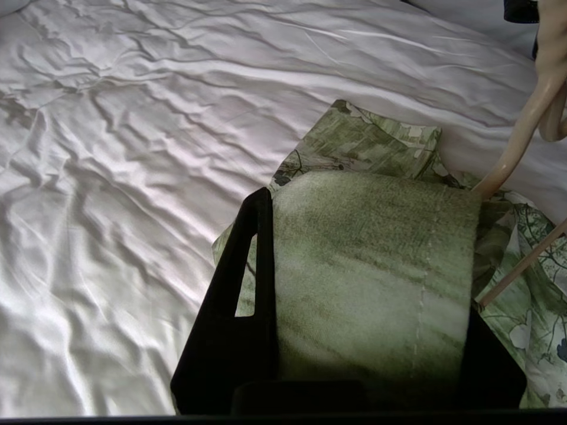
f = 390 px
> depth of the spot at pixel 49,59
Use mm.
599 mm
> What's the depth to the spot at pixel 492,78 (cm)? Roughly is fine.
53 cm
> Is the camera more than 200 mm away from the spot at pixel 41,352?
Yes
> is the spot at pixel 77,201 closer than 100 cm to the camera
Yes
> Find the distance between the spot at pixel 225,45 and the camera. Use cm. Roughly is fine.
59 cm
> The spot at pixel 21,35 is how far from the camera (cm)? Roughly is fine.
63 cm
